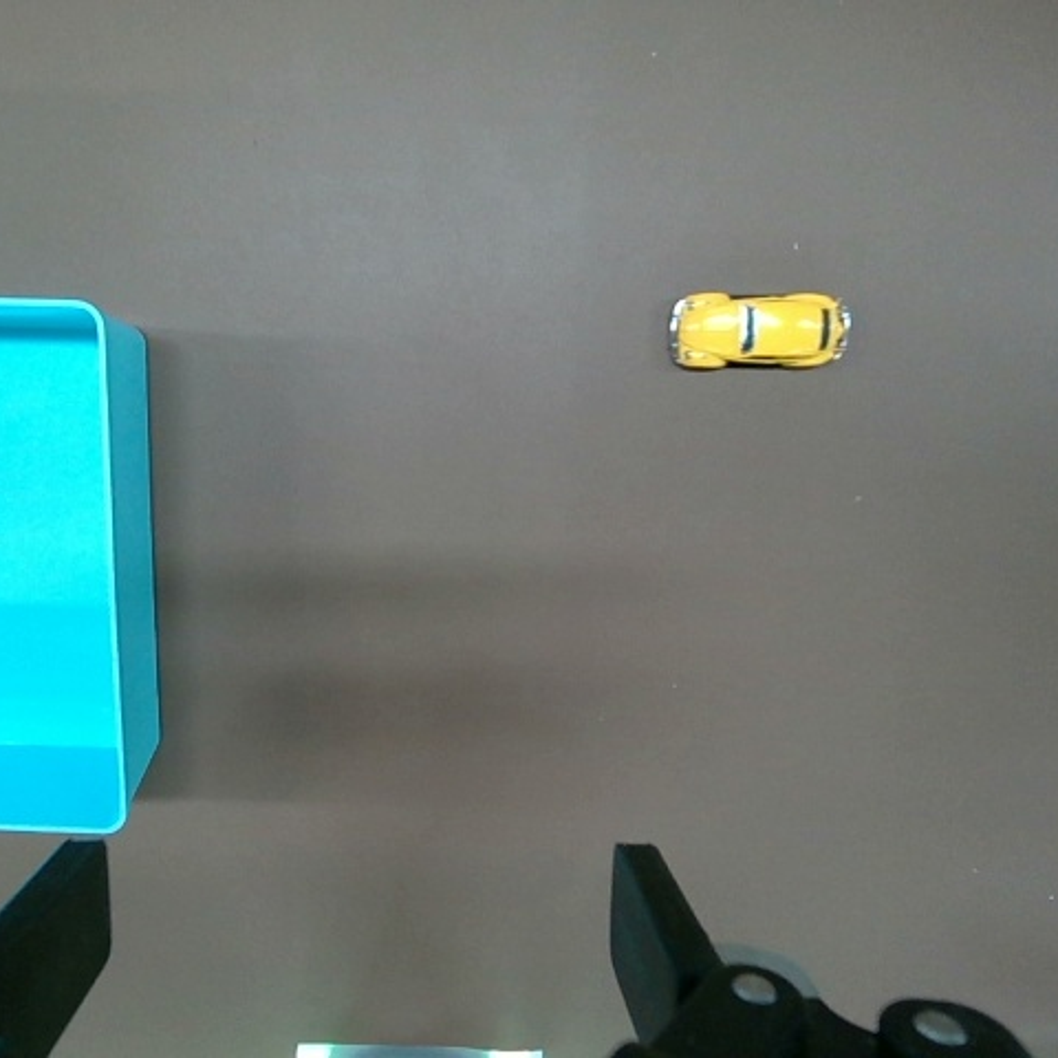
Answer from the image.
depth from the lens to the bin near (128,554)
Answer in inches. 20.6
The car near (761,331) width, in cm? 4.2
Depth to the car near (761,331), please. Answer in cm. 53.4
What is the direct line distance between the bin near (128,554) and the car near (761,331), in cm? 41.7
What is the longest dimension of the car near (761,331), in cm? 11.6
